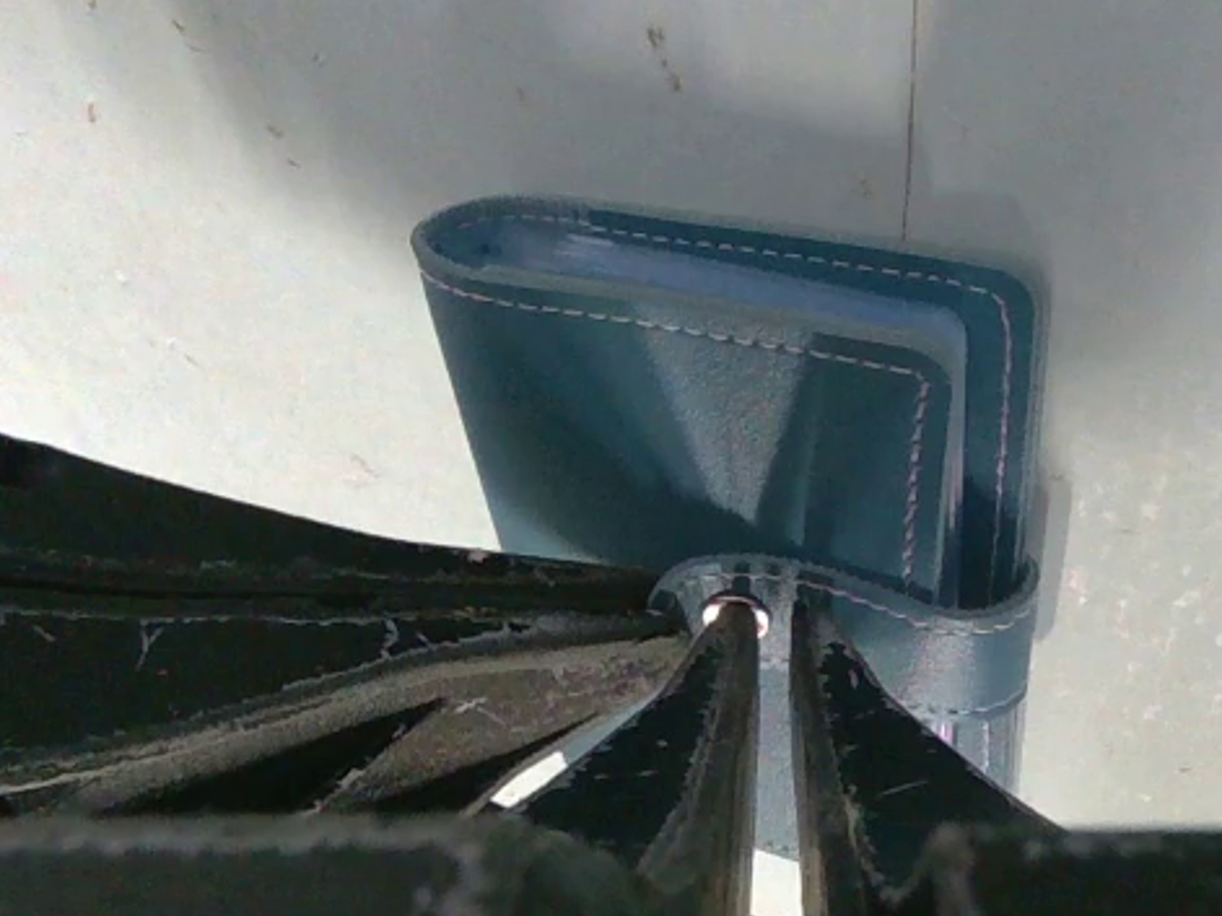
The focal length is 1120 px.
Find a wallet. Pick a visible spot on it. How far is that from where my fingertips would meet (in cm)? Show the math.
Where the fingertips would meet: pixel (773, 626), depth ≈ 14.9 cm
Wallet: pixel (748, 390), depth ≈ 12.8 cm
Ahead = object depth - fingertip depth = 12.8 - 14.9 = -2.1 cm
Right of the fingertips ≈ -0.3 cm
Down from the fingertips ≈ -2.9 cm
Total distance = sqrt(ahead^2 + right^2 + down^2) = sqrt((-2.1)^2 + (-0.3)^2 + (-2.9)^2) = 3.6 cm
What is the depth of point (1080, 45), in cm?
10.6
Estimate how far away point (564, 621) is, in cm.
13.6
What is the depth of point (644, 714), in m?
0.103
